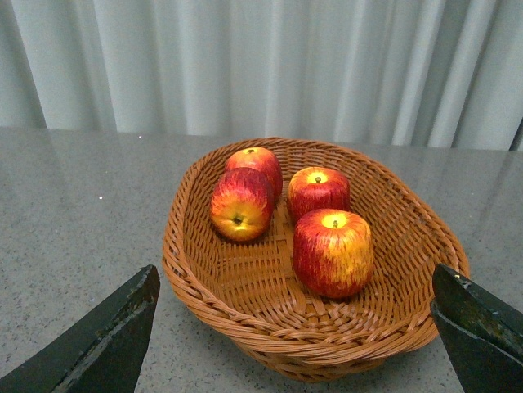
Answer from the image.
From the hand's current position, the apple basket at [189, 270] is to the left.
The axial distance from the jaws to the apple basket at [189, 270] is 9 cm.
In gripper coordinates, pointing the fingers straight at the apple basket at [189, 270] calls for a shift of 6 cm left and 8 cm down.
